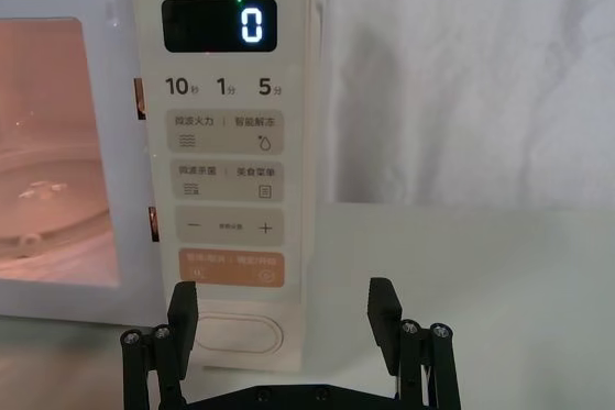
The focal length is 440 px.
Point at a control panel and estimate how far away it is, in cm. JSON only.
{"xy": [224, 158], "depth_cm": 21.9}
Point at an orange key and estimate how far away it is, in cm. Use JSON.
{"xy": [231, 267], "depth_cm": 24.1}
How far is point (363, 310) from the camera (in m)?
0.338
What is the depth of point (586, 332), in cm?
31.3
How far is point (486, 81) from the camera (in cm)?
52.4
